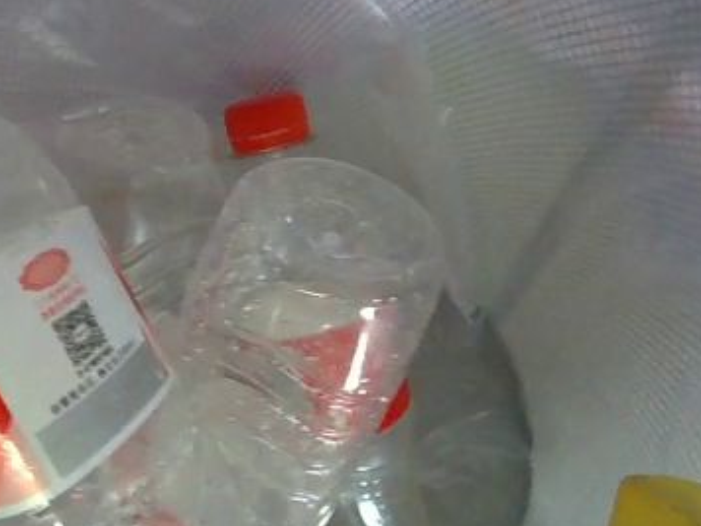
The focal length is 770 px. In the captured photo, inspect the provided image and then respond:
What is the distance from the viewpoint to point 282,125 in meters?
0.27

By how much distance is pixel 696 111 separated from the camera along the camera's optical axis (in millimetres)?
191

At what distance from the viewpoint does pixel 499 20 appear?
226mm

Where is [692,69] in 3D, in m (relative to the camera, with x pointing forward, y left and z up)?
(0.186, -0.078, 0.045)

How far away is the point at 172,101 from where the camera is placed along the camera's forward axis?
0.910 feet

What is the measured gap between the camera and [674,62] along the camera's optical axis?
0.19 meters

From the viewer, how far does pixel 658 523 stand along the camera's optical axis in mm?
90

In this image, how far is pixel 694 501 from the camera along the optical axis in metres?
0.09

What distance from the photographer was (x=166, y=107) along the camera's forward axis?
276 millimetres

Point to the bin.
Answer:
(635, 144)
